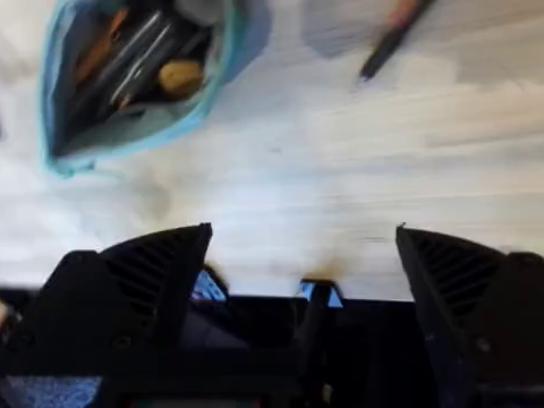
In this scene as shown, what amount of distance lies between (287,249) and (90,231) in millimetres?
307

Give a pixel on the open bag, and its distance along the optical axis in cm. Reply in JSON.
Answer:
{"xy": [135, 78], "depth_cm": 33.5}

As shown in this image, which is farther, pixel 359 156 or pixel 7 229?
pixel 7 229

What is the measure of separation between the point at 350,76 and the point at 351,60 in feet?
0.04

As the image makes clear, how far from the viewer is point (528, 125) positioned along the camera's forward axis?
28.5 cm

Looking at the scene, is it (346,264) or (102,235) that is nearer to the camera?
(346,264)

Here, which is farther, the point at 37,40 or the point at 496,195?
the point at 37,40

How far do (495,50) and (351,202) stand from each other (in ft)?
0.61

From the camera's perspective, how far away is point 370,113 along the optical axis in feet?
1.06

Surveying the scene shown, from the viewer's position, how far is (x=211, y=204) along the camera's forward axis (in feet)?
1.56

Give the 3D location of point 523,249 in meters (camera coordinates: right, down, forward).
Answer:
(0.233, 0.043, 0.372)

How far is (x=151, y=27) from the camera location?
0.978 feet

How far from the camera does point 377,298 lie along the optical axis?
507mm

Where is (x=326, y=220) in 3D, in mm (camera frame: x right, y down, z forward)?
(58, 17, 432)

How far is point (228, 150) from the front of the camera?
406mm

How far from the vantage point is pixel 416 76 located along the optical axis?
11.34 inches

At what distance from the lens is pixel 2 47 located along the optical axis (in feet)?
1.35

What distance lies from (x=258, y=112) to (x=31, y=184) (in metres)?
0.38
